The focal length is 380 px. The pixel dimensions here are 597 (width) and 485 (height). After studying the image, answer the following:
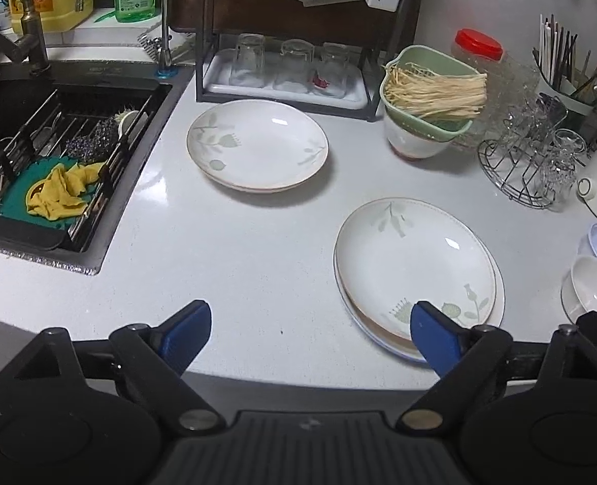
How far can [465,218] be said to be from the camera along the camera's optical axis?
504mm

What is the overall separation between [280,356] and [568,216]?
555 millimetres

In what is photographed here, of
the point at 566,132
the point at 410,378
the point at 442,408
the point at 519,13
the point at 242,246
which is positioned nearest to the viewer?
the point at 442,408

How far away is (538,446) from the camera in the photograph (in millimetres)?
48

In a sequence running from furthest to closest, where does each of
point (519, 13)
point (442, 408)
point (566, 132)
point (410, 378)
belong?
point (519, 13) > point (566, 132) > point (410, 378) > point (442, 408)

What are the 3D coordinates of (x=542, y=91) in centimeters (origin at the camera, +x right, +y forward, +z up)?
(46.7, 57.5, 28.3)

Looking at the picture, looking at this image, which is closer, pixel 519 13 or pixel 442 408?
pixel 442 408

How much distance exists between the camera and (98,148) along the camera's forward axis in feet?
1.79

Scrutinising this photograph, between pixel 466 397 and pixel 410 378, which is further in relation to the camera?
pixel 410 378

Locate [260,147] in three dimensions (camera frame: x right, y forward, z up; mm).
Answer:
(-54, 521, 133)

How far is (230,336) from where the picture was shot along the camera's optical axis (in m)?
0.35

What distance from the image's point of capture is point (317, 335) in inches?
14.57

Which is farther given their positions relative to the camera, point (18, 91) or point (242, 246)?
point (18, 91)

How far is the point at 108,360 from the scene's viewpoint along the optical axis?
0.288 ft

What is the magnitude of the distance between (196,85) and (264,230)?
0.28 m

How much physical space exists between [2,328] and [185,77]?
504mm

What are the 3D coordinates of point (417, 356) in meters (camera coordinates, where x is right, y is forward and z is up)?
(0.113, 0.344, -0.111)

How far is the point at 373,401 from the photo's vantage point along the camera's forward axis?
35.7 centimetres

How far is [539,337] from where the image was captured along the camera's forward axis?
0.40 meters

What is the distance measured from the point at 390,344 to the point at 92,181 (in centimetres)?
49.2

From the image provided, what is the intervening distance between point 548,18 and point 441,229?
1.780ft

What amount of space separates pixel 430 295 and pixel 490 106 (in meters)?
0.34

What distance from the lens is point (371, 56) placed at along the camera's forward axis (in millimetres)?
591
